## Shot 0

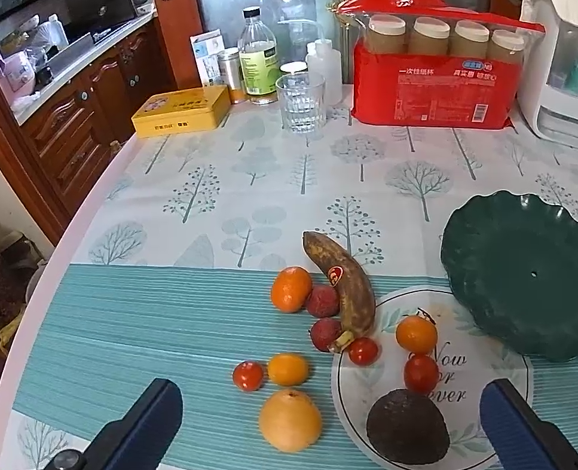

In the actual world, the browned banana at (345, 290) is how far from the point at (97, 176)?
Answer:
Approx. 1586 mm
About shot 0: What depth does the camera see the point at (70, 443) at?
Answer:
Approx. 302 mm
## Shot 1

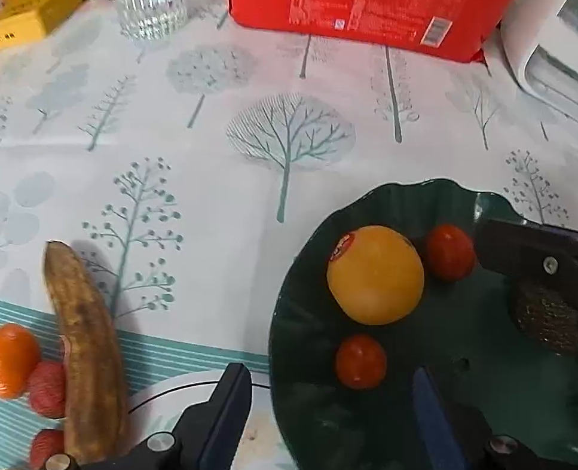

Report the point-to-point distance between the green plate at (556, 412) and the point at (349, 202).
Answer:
Approx. 212 mm
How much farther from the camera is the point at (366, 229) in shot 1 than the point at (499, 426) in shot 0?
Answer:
109 mm
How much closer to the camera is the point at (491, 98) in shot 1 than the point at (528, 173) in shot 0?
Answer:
153 mm
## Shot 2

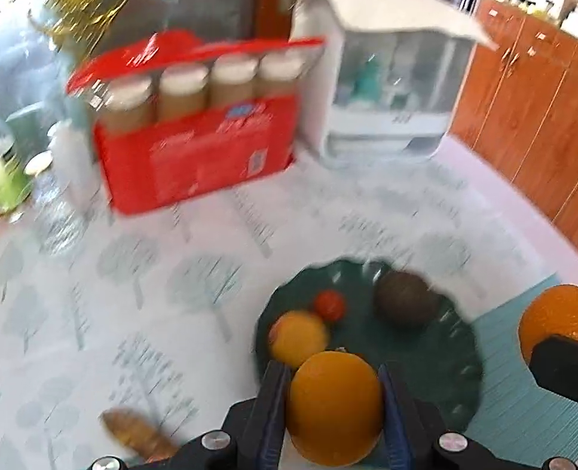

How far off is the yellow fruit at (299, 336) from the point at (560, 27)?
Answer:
Approx. 2030 mm
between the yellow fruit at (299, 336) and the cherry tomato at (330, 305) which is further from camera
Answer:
The cherry tomato
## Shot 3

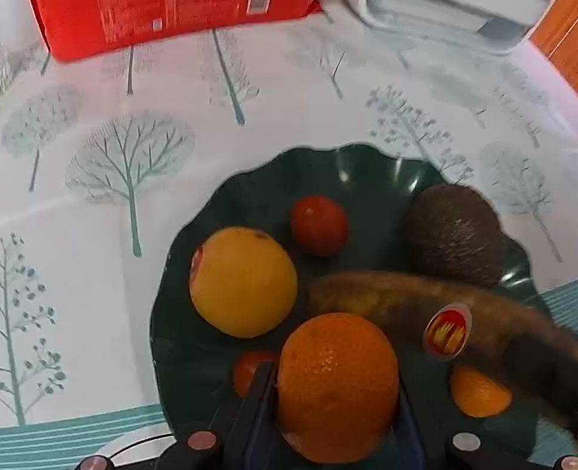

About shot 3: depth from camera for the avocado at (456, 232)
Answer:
Approx. 185 mm
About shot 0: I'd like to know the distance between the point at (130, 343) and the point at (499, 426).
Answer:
Approx. 390 mm
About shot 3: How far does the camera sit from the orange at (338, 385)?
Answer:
Approx. 90 mm
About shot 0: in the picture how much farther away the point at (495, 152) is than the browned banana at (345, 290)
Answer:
Approx. 184 mm
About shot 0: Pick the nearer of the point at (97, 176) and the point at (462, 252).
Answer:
The point at (462, 252)
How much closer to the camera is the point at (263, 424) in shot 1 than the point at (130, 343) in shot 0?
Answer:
194 mm
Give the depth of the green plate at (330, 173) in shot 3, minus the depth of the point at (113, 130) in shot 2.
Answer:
-150 mm
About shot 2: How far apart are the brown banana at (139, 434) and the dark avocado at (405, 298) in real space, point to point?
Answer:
Approx. 291 mm
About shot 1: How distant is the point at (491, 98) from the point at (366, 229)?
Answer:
Approx. 275 mm
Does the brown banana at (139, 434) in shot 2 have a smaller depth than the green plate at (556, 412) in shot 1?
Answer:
No
